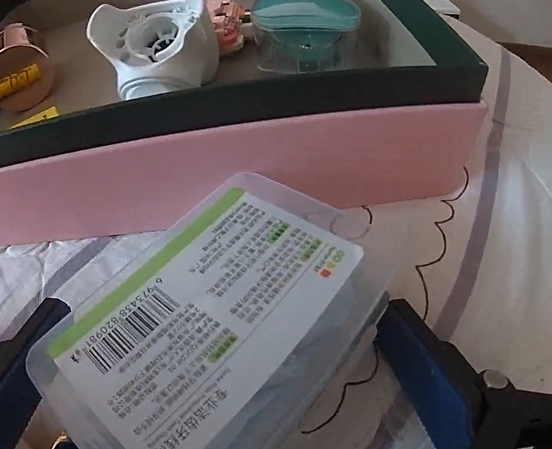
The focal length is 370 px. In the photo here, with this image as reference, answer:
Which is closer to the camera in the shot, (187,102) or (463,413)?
(463,413)

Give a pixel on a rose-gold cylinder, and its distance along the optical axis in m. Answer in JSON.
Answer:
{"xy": [18, 76], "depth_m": 0.166}

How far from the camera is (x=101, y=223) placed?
12.7 centimetres

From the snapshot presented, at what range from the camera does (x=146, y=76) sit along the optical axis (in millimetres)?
132

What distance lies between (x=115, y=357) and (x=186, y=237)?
36 millimetres

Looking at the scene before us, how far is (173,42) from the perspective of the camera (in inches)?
5.44

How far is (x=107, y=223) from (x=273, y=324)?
0.270ft

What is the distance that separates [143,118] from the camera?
0.306 feet

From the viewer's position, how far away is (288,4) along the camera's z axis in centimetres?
16.4

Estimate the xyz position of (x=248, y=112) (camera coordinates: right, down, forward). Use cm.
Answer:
(-0.7, -3.0, 9.7)

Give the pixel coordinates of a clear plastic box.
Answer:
(212,328)

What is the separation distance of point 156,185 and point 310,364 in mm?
73

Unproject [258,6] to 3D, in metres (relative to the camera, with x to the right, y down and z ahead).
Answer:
(-0.006, -0.109, 0.164)

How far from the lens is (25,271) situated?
0.126m

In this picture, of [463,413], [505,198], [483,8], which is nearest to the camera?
[463,413]

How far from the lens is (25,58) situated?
163 mm

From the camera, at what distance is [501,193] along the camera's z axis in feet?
0.441

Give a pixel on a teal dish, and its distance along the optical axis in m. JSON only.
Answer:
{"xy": [304, 26], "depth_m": 0.148}

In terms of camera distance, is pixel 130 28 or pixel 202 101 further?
pixel 130 28

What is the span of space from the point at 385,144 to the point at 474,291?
59mm
